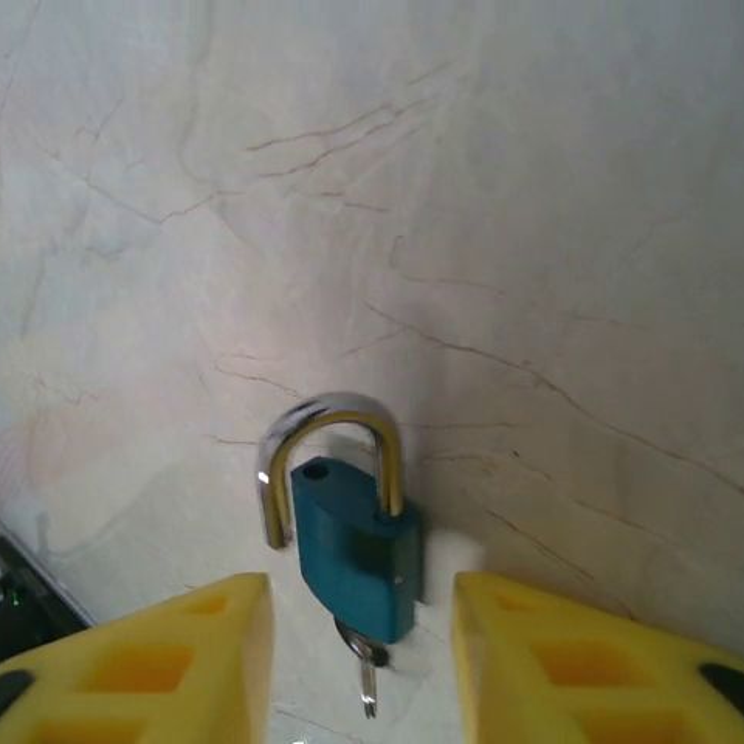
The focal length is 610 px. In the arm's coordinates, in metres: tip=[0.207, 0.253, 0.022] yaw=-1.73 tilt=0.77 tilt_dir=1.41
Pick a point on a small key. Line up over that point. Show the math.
Small key: pixel (366, 671)
Where the gripper would land: (385, 583)
Gap right in the picture ≈ -0.012 m
Gap up in the picture ≈ -0.039 m
Picture right, in the arm's axes = (cos(yaw), sin(yaw)) = (cos(-1.73), sin(-1.73)) = (-0.159, -0.987)
Picture up, in the arm's axes = (-sin(yaw), cos(yaw)) = (0.987, -0.159)
Move = gap right × picture right + gap up × picture up = -0.012 × (-0.159, -0.987) + (-0.039) × (0.987, -0.159) = (-0.037, 0.018) m
New position = tip + move = (0.207, 0.253) + (-0.037, 0.018) = (0.170, 0.271) m
Distance to move = √((-0.037)² + 0.018²) = 0.041 m
Lined up before the move (within 0.02 m)? 0.041 ≥ 0.02, so no
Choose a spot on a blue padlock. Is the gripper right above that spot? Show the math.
Blue padlock: pixel (358, 535)
Where the gripper would land: (385, 583)
Gap right in the picture ≈ -0.004 m
Gap up in the picture ≈ 0.007 m
Picture right, in the arm's axes = (cos(yaw), sin(yaw)) = (cos(-1.73), sin(-1.73)) = (-0.159, -0.987)
Picture up, in the arm's axes = (-sin(yaw), cos(yaw)) = (0.987, -0.159)
Move = gap right × picture right + gap up × picture up = -0.004 × (-0.159, -0.987) + 0.007 × (0.987, -0.159) = (0.008, 0.003) m
New position = tip + move = (0.207, 0.253) + (0.008, 0.003) = (0.215, 0.256) m
Distance to move = √(0.008² + 0.003²) = 0.009 m
Lined up (within 0.02 m)? 0.009 < 0.02, so yes
